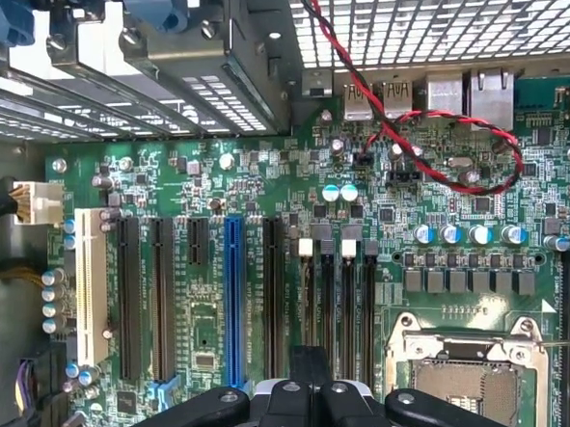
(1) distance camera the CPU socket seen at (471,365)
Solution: About 0.188 meters
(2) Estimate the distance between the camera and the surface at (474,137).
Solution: About 0.183 meters
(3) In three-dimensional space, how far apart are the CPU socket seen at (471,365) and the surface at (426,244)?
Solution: About 0.064 meters
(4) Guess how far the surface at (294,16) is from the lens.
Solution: About 0.115 meters
